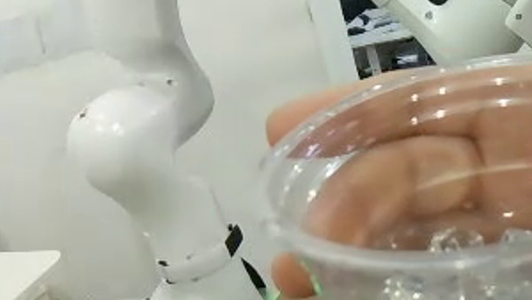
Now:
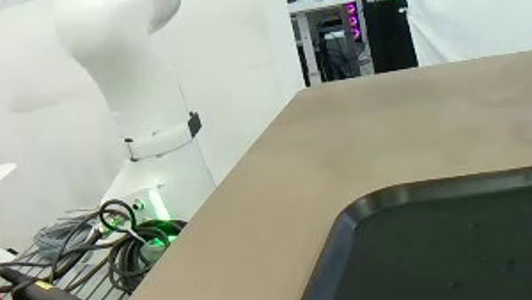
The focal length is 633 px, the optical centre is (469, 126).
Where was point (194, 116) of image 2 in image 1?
[233, 230]
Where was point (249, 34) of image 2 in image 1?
[307, 88]
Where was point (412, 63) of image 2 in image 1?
hidden
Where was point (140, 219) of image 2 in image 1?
out of view
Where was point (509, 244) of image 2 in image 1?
out of view
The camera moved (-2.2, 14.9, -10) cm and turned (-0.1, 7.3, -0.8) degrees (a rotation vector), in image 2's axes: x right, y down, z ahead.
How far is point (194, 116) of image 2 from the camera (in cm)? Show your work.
Same point in image 1: (233, 230)
Lens distortion: too large to triangulate
Depth ≈ 85.8 cm
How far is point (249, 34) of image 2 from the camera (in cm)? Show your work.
Same point in image 1: (307, 88)
Lens distortion: too large to triangulate
Depth ≈ 172.2 cm
